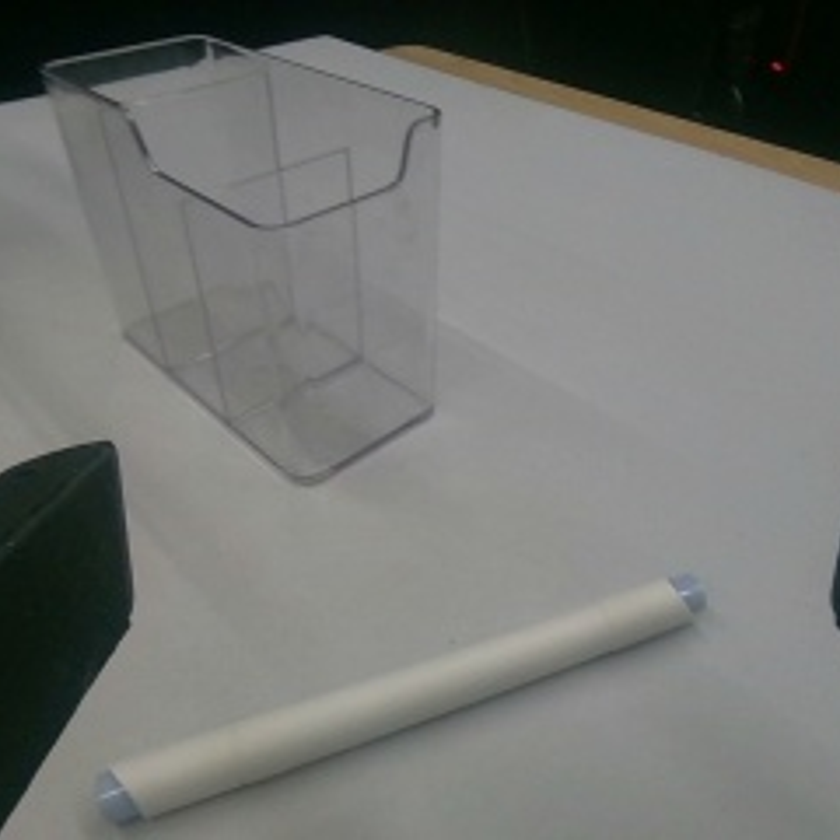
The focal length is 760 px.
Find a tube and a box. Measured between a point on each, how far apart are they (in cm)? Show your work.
Tube: at (393, 694), depth ≈ 17.2 cm
Box: at (257, 246), depth ≈ 18.7 cm
Difference across the image ≈ 11.0 cm
Depth difference = 18.7 − 17.2 = 1.5 cm
Distance = √(difference across the image² + depth difference²) = √(11.0² + 1.5²) = 11.1 cm
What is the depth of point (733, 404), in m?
0.27
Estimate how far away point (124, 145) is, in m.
0.22
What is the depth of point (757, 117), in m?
1.90
